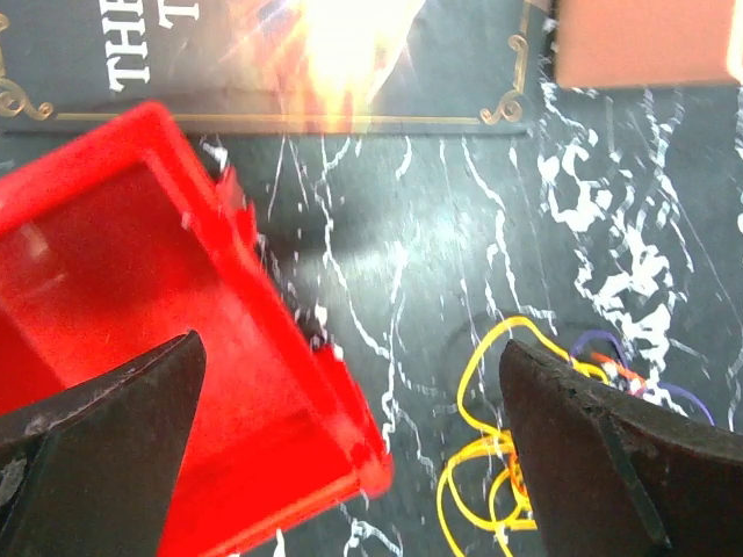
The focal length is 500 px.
Suppose the right side of the image were blacked out. Would the dark book be hidden? -> No.
After a horizontal flip of this frame, like a selfie preview, where would the dark book appear: right or left? -> Right.
